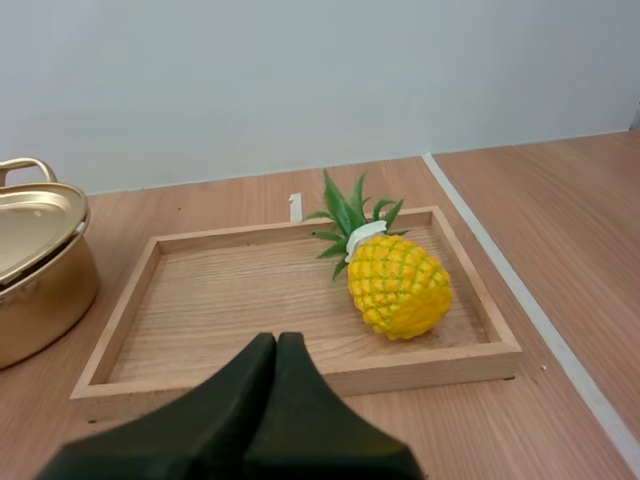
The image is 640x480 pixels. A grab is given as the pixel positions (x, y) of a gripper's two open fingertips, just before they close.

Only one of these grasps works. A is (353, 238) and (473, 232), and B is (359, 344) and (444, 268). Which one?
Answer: B

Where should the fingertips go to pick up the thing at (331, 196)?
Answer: [[329, 285], [464, 286]]

